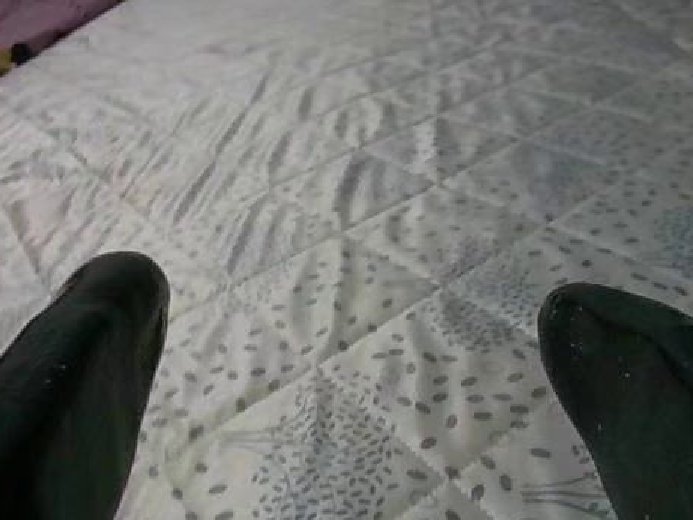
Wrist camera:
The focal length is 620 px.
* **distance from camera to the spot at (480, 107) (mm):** 599
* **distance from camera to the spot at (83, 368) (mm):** 68
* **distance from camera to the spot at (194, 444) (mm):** 309
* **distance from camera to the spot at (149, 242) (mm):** 476
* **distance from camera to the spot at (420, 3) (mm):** 948
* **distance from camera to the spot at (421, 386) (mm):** 320
